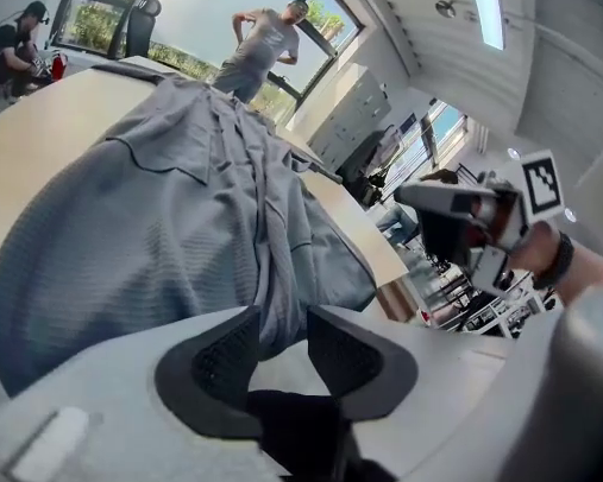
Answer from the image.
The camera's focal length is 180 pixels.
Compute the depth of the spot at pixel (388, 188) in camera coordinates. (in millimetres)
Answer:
About 5223 millimetres.
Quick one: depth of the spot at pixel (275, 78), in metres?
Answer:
About 1.834 metres.
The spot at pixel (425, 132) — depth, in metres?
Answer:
About 3.906 metres.
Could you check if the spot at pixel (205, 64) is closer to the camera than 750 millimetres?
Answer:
No.
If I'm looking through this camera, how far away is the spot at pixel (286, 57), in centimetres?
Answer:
About 123.9 centimetres.
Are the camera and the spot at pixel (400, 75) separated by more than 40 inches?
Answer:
Yes.
